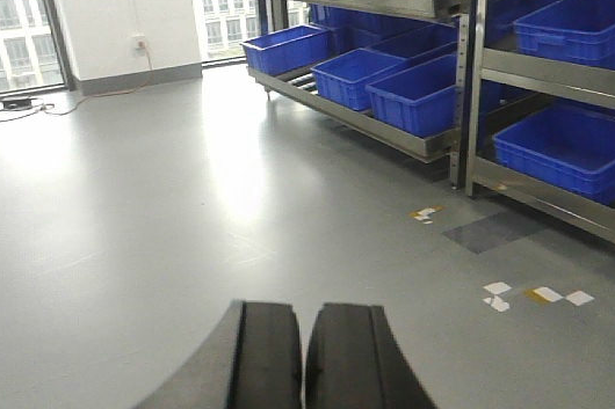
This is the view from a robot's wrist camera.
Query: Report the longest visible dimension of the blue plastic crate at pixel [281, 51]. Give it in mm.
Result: 481 millimetres
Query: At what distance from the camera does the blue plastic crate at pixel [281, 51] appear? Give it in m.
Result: 3.176 metres
